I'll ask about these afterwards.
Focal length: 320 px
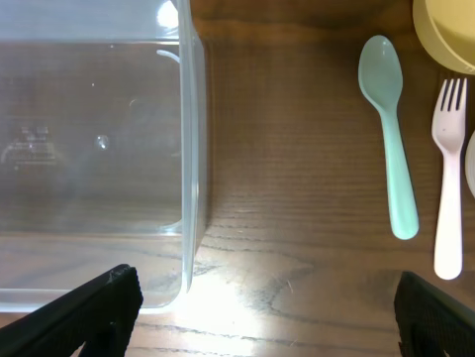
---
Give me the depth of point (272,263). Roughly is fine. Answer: 11 inches
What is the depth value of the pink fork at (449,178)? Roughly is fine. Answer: 10 inches
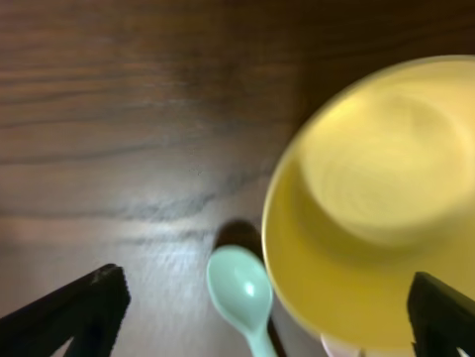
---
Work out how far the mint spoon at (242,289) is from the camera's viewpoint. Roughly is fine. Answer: 7 inches
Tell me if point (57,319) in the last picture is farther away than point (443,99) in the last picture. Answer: no
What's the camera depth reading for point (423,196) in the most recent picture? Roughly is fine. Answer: 6 inches
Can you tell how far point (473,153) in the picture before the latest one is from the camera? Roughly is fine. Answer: 9 inches
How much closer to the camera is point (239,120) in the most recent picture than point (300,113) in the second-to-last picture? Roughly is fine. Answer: 4 inches
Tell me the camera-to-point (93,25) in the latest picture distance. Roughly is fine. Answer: 5 inches
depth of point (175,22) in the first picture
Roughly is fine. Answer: 10 inches
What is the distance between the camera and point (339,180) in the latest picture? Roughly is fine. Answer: 6 inches
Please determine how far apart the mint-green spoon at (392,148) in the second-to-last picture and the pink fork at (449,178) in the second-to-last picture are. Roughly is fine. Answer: 2 inches
